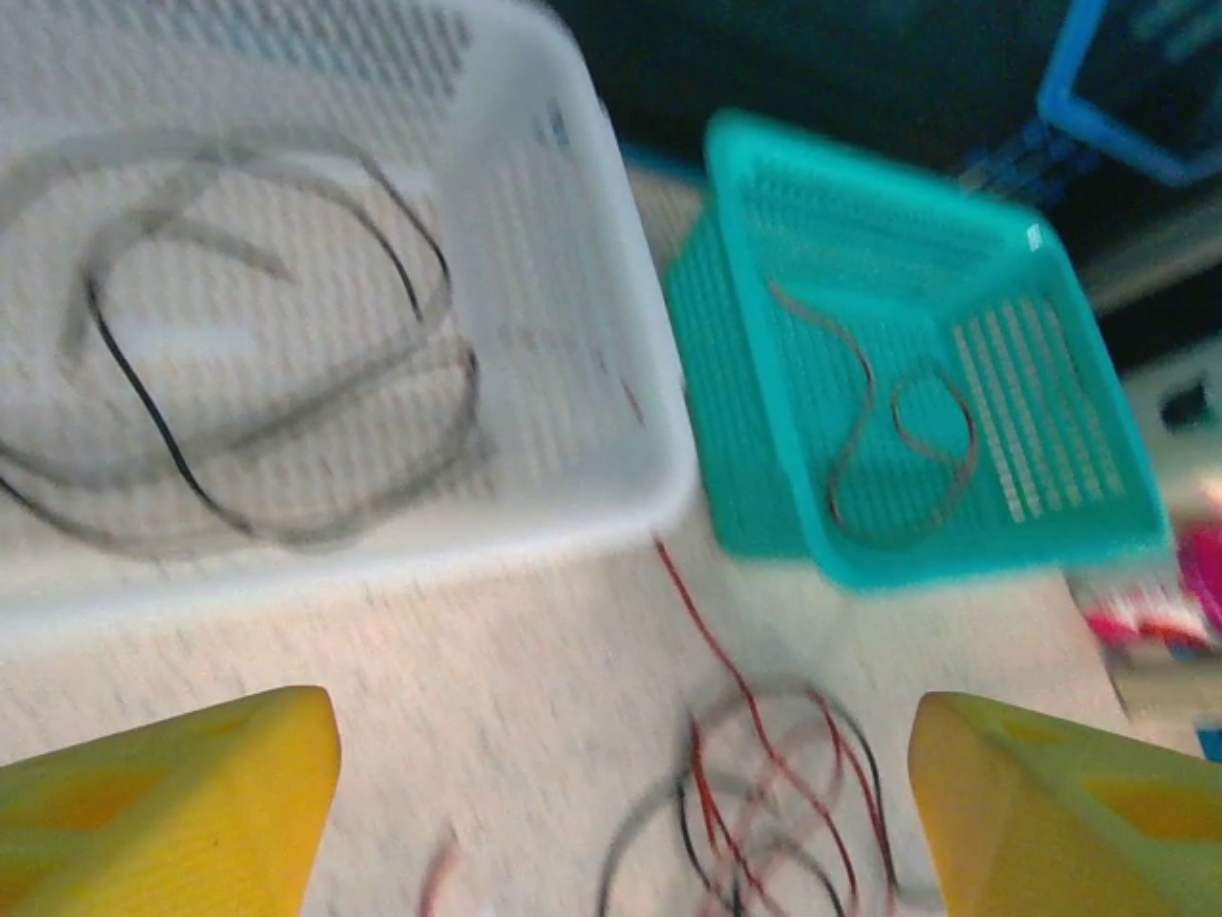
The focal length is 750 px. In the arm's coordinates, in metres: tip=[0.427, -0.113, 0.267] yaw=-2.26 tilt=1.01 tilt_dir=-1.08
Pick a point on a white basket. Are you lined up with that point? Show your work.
White basket: pixel (468, 96)
Where the gripper would land if lowered vertically: (292, 771)
Offset right in the image ≈ 0.017 m
Offset up in the image ≈ 0.311 m
Image right, in the arm's axes = (cos(yaw), sin(yaw)) = (cos(-2.26), sin(-2.26)) = (-0.636, -0.772)
Image up, in the arm's axes = (-sin(yaw), cos(yaw)) = (0.772, -0.636)
Move = offset right · image right + offset up · image up = 0.017 · (-0.636, -0.772) + 0.311 · (0.772, -0.636) = (0.229, -0.211) m
Target = tip + move = (0.427, -0.113) + (0.229, -0.211) = (0.656, -0.324) m
Distance to move = √(0.229² + (-0.211)²) = 0.311 m
Lined up (within 0.02 m)? 0.311 ≥ 0.02, so no
